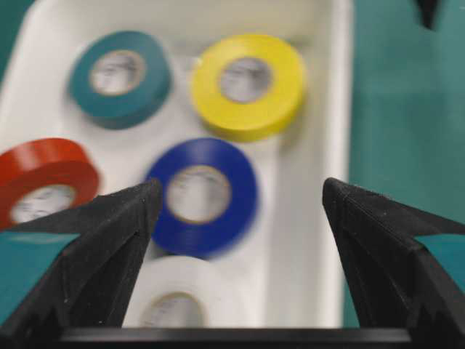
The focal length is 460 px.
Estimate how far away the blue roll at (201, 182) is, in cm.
28.1
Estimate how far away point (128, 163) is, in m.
0.31
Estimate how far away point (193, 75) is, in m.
0.30
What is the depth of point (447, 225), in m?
0.10
